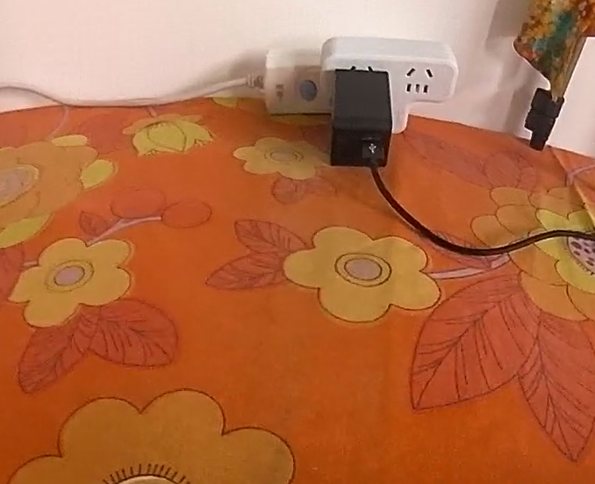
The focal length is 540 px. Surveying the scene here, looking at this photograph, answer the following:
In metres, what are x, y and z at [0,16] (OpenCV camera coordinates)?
(-0.275, -0.224, 0.416)

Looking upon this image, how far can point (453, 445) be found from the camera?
165 mm

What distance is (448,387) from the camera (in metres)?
0.187

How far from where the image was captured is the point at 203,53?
42.4cm

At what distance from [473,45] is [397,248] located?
0.219 meters

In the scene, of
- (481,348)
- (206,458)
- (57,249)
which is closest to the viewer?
(206,458)

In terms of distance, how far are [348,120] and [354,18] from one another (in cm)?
13.4

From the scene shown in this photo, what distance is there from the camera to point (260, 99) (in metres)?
0.432

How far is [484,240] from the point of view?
0.899 ft

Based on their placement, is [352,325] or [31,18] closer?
[352,325]

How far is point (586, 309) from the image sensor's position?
0.233m

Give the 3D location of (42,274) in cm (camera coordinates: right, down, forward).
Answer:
(-12.3, 0.9, 24.2)

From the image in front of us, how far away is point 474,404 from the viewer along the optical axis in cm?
18.1

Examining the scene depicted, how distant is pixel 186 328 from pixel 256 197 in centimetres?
10.9

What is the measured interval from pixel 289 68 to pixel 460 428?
28.9 cm

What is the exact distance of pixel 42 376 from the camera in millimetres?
188

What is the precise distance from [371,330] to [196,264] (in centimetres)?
8.7

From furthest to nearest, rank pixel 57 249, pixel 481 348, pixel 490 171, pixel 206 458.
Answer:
1. pixel 490 171
2. pixel 57 249
3. pixel 481 348
4. pixel 206 458

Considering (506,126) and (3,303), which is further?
(506,126)

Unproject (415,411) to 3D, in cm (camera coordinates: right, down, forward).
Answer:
(4.1, 5.8, 17.7)

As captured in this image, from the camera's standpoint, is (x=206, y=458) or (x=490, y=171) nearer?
(x=206, y=458)

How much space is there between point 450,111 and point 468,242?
0.185 metres

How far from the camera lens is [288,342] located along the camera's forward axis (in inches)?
8.04
